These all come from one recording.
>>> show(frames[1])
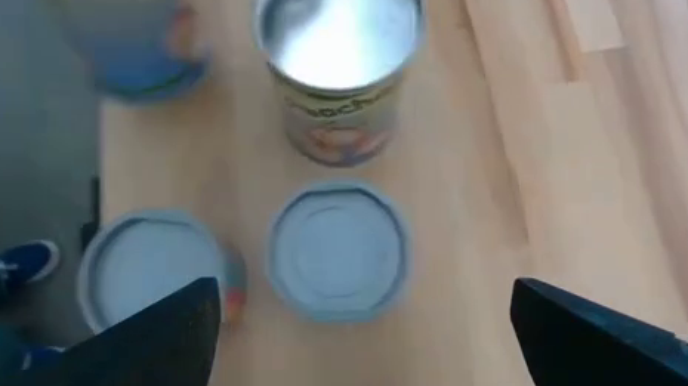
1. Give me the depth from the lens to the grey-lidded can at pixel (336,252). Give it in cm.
21.0 cm
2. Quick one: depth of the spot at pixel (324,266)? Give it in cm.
20.8 cm
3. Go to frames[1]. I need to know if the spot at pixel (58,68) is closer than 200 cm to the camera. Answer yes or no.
yes
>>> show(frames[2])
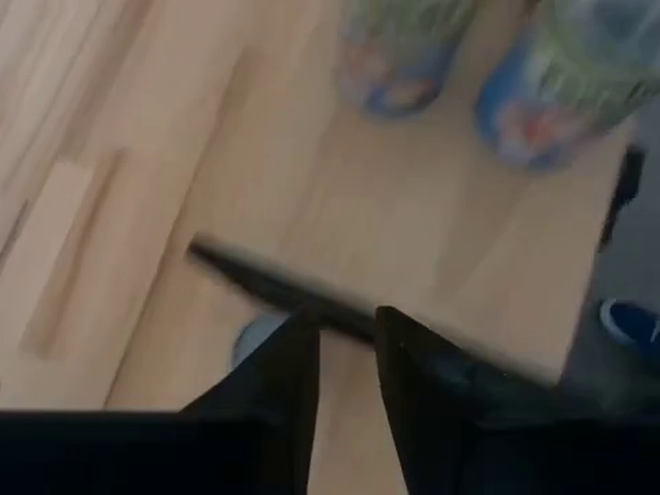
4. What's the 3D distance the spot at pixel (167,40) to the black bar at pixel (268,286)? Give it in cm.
35.3 cm
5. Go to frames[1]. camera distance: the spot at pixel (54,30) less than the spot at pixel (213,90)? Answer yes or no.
no
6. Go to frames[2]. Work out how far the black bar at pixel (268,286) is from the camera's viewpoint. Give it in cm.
21.5 cm
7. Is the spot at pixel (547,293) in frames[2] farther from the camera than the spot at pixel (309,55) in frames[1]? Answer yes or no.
yes
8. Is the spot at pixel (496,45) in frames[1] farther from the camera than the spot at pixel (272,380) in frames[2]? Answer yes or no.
yes
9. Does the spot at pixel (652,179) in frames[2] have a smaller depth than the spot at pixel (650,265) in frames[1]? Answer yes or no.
no
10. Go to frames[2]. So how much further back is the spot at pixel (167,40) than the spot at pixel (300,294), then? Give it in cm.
22.9 cm
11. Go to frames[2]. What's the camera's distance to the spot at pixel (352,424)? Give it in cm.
37.5 cm
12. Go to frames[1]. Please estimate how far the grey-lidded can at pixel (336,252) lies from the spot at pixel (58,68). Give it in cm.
149.6 cm
